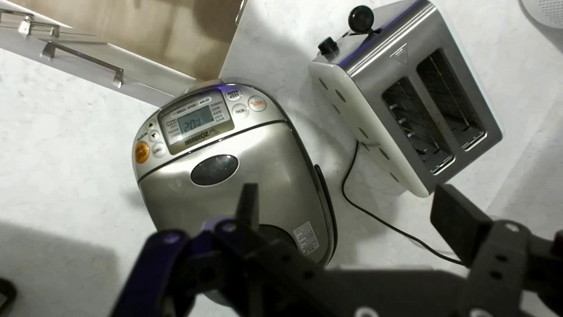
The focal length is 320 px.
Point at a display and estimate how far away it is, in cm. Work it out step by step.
Position in the image: (200, 117)
Edges: (180, 126), (211, 112)
Span in pixels = sqrt((211 - 180)^2 + (126 - 112)^2) = 34 px
True span ≈ 4.2 cm
Distance = focal length * true span / span in pixels = 320 * 4.2 / 34 = 39.5 cm
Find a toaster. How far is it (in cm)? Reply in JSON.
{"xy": [392, 73], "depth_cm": 39.9}
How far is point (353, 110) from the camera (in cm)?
44.6
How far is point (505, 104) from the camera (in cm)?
65.8
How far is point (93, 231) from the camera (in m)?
0.59
